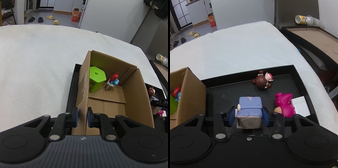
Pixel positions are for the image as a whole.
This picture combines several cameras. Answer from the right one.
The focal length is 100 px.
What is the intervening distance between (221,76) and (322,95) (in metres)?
0.26

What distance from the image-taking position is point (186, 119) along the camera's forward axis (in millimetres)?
113

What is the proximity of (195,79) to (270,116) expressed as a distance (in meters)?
0.15

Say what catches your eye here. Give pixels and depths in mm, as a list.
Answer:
- tray [228, 95]: 224 mm
- brown doll [262, 81]: 211 mm
- blue toy [250, 106]: 127 mm

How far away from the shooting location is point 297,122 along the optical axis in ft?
0.23

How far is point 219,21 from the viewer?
1.17 metres

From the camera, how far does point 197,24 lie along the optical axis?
1.86 meters

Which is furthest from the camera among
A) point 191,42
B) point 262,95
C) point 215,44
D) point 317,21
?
point 317,21

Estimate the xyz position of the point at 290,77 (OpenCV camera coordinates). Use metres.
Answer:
(0.096, -0.017, 0.244)

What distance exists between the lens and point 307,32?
47.7cm

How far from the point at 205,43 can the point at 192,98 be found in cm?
35.6

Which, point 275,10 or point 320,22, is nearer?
point 320,22

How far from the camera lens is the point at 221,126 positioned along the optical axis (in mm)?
67

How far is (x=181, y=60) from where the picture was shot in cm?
33.9

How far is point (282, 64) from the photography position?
27.3 cm

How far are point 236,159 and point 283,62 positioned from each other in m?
0.28

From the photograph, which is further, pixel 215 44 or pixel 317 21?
pixel 317 21

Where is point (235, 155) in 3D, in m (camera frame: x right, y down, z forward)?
(-0.009, 0.038, 0.041)
